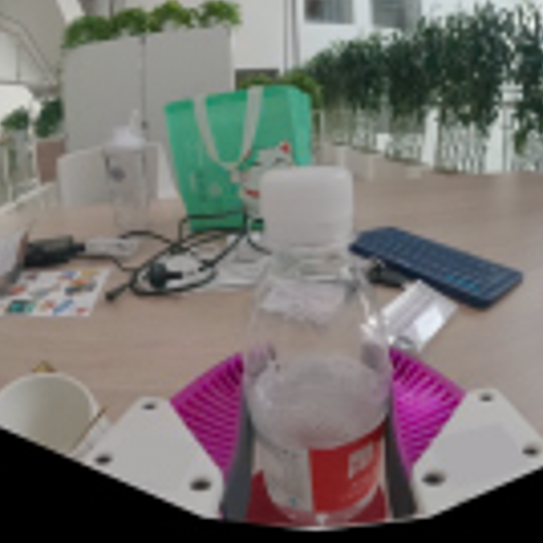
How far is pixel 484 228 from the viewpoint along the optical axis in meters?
0.571

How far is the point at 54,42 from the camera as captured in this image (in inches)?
165.32

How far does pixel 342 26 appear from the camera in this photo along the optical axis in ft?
16.217

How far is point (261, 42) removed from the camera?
5511 millimetres

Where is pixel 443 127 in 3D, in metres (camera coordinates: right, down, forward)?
(1.543, -1.264, 2.726)

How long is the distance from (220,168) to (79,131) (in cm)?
267.3

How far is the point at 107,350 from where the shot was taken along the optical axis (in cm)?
30.9

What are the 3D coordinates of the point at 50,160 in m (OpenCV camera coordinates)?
(-2.086, -0.898, 2.678)

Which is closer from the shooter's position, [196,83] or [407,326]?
[407,326]

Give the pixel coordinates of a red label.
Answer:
(346,476)

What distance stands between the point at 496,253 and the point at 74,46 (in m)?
3.301

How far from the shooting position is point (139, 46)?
2.359 m

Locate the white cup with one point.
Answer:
(42,407)

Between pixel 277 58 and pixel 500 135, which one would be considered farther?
pixel 277 58

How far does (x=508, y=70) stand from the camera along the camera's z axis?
6.180 ft

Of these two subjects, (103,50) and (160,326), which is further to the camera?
(103,50)

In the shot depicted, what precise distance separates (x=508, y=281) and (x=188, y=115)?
23.31 inches

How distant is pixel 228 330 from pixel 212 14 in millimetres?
3103

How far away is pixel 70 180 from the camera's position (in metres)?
1.003
